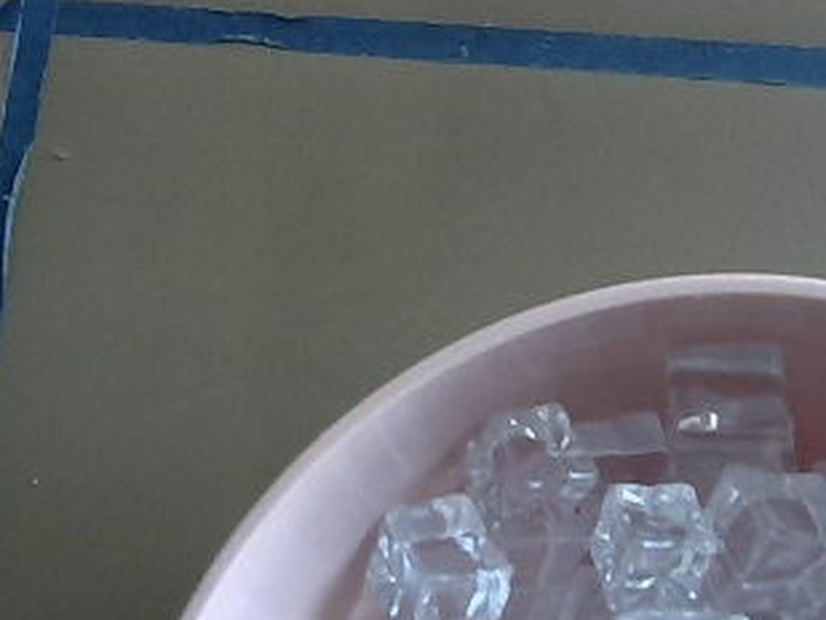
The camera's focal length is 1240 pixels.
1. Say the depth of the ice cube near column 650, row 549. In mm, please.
236
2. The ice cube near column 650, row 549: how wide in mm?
24
